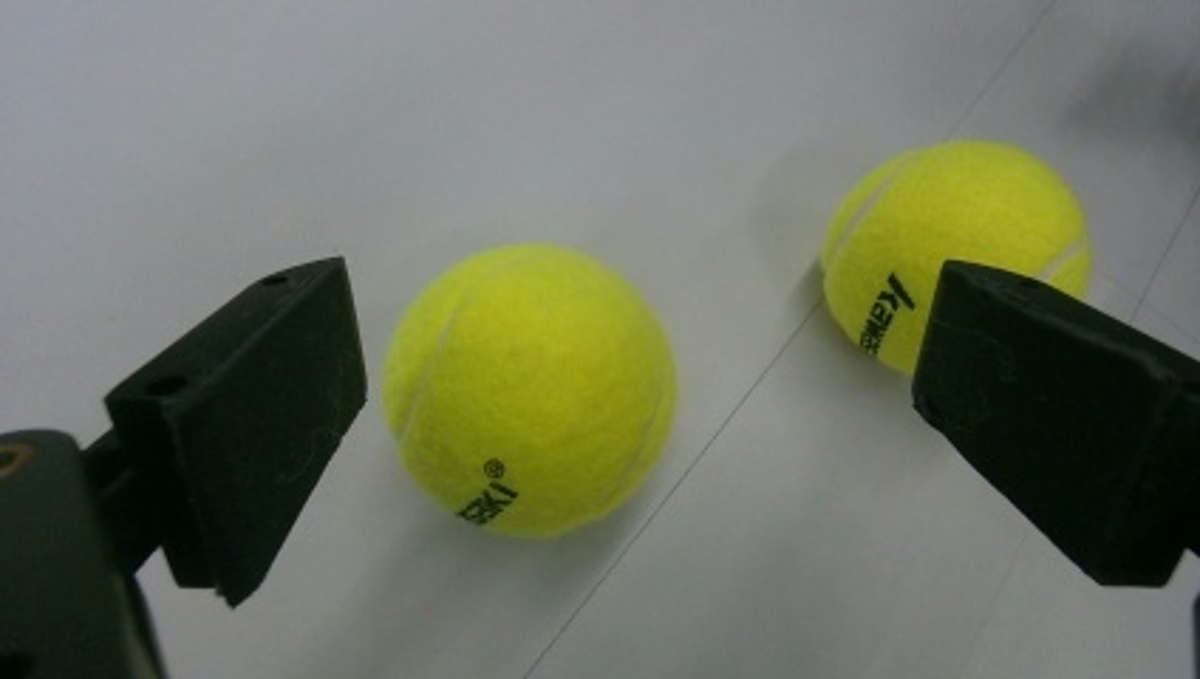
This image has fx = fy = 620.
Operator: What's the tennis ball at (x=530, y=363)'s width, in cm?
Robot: 6.1
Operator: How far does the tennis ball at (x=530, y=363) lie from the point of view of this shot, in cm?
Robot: 11.4
